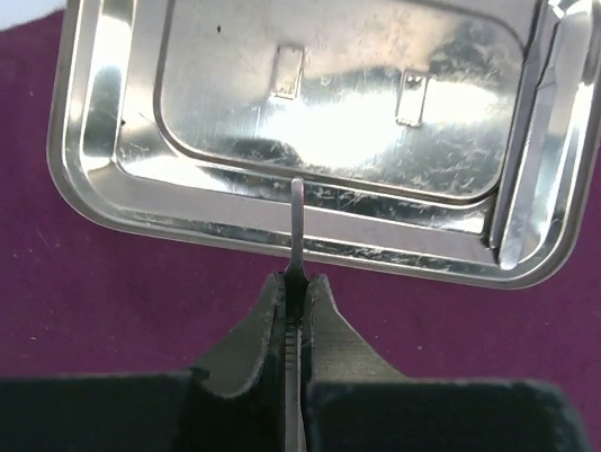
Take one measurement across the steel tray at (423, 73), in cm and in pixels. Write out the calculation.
True span ≈ 25.5 cm
Edges: (61, 48), (600, 124)
Span in the image = √((600 − 61)² + (124 − 48)²) = 544 px
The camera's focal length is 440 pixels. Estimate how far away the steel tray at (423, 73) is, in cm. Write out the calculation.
Depth = focal length × true span / span in the image = 440 × 25.5 / 544 = 20.6 cm
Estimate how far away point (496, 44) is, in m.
0.21
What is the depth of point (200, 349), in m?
0.20
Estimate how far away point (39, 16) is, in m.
0.19
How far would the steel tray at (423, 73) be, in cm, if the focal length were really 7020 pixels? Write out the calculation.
Depth = focal length × true span / span in the image = 7020 × 25.5 / 544 = 329.1 cm
